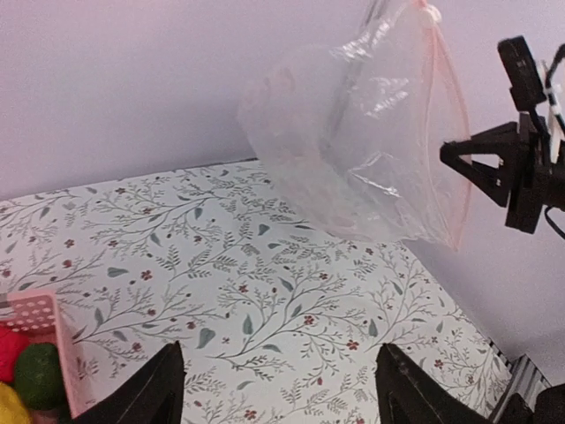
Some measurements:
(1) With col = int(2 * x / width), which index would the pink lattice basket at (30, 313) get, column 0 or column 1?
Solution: column 0
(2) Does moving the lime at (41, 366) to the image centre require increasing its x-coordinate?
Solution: yes
